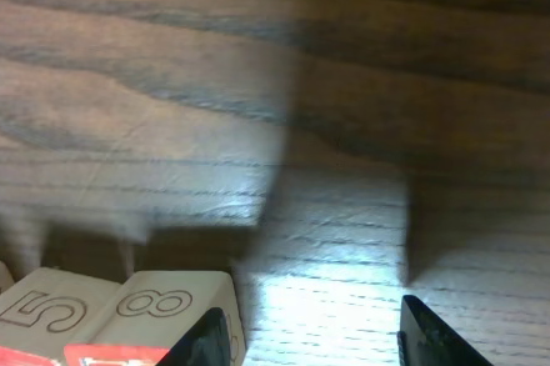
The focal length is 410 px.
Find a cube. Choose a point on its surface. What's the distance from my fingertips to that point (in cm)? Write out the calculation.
Where the fingertips would meet: pixel (301, 338), depth ≈ 9.5 cm
Cube: pixel (124, 340), depth ≈ 9.0 cm
Forward = object depth - fingertip depth = 9.0 - 9.5 = -0.5 cm
Right of the fingertips ≈ -4.0 cm
Down from the fingertips ≈ -0.1 cm
Distance = sqrt(forward^2 + right^2 + down^2) = sqrt((-0.5)^2 + (-4.0)^2 + (-0.1)^2) = 4.0 cm
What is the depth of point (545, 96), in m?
0.08
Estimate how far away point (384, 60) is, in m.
0.09
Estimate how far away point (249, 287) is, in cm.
11.3
